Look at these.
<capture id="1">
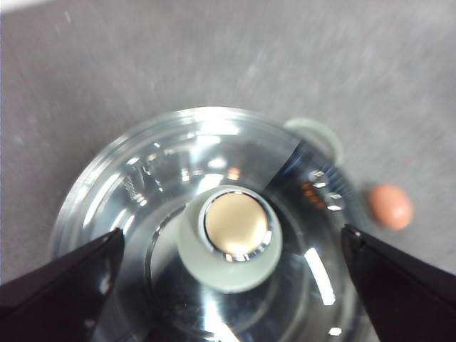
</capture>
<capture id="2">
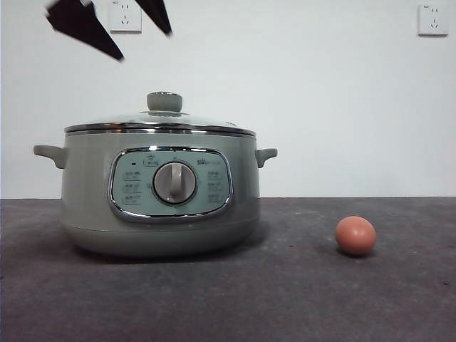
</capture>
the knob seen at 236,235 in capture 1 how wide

Approximately 0.039 meters.

